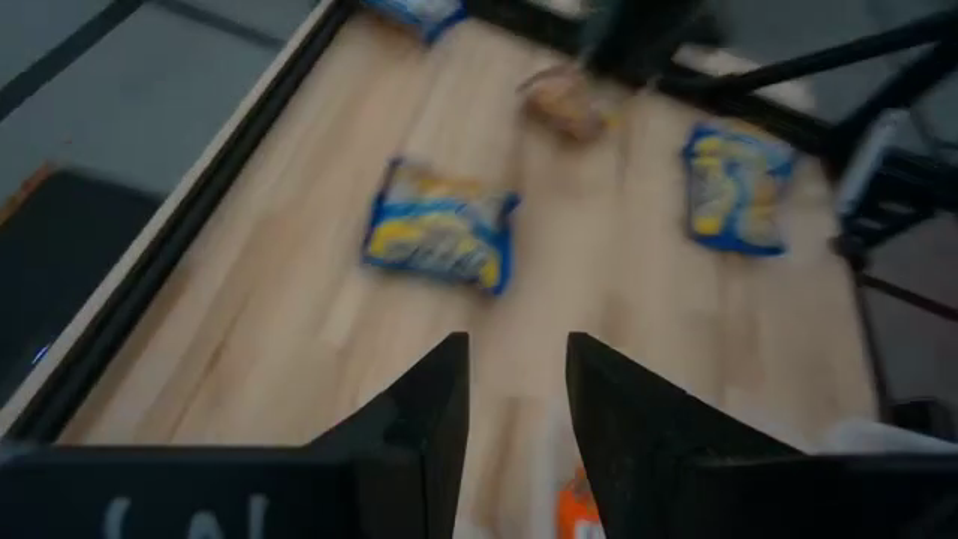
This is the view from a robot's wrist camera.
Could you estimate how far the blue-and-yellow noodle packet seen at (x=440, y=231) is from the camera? Close to 0.443 m.
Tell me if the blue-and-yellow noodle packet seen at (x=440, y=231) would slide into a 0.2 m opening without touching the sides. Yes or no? Yes.
